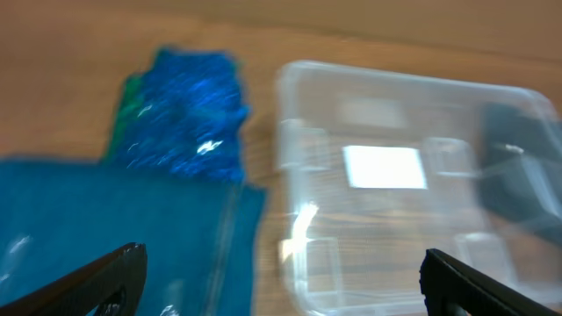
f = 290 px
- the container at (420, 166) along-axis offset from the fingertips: 35.3cm
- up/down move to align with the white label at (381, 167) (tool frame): 14.1cm down
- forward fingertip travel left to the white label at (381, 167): 33.6cm
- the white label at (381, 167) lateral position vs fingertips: 15.7cm right
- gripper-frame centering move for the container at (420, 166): 22.9cm right / 14.8cm down
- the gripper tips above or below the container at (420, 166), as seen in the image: below
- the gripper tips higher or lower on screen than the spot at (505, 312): higher
